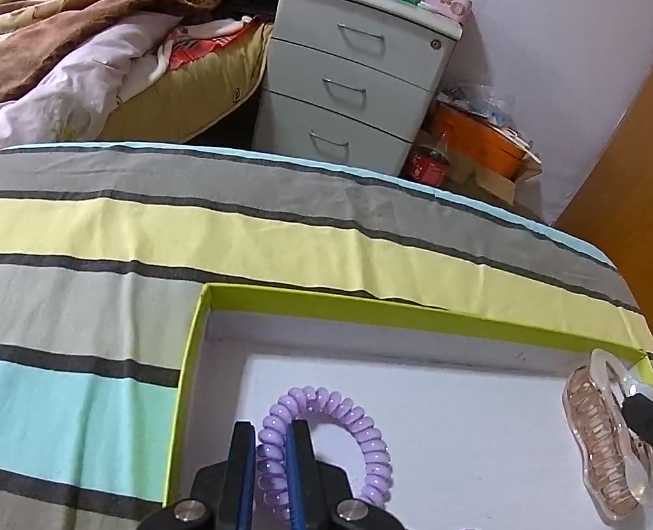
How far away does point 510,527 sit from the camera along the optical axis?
0.425 feet

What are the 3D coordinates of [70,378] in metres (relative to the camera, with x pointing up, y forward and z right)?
(-0.041, 0.123, -0.097)

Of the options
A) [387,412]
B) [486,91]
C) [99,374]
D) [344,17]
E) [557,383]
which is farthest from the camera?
[486,91]

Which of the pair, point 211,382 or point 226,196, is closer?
point 211,382

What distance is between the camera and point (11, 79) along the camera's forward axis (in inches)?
15.76

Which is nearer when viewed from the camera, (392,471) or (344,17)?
(392,471)

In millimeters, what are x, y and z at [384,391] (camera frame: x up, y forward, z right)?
(-52, 158, 25)

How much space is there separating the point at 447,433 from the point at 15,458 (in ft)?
0.57

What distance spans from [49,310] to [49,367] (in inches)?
1.12

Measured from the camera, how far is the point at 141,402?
0.412 ft

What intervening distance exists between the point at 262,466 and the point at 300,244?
0.12 meters

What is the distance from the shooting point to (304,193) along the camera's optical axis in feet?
0.78

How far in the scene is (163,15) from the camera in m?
0.63

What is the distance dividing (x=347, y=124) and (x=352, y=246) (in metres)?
0.78

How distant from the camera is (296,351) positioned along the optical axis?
158 mm

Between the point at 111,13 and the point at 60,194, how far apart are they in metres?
0.54

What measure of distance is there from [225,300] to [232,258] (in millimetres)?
53

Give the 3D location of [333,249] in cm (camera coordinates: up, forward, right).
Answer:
(0.8, 21.0, 0.4)

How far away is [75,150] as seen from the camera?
0.22m

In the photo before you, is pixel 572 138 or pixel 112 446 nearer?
pixel 112 446

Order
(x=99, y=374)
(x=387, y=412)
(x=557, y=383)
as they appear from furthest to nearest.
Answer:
1. (x=557, y=383)
2. (x=387, y=412)
3. (x=99, y=374)

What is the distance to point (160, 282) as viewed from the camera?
16.5cm

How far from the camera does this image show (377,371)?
164 mm
